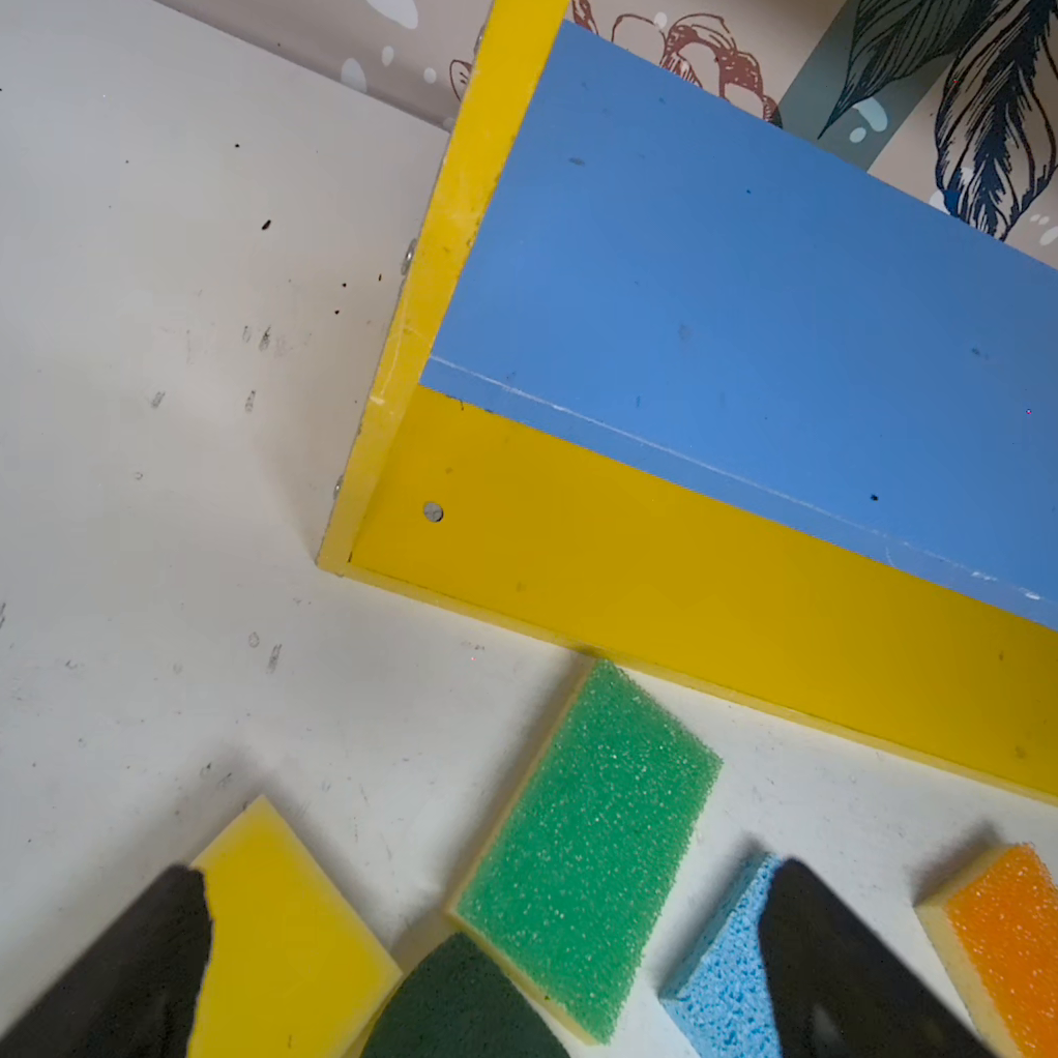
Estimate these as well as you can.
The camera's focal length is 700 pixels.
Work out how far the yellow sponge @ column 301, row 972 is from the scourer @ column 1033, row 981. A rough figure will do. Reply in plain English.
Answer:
Estimated: 13 in.
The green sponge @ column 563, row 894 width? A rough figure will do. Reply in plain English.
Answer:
The green sponge @ column 563, row 894: about 3 in.
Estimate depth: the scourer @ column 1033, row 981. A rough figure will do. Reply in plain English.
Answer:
I'd estimate 12 in.
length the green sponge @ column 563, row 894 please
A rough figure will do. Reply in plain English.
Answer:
Around 4 in long.
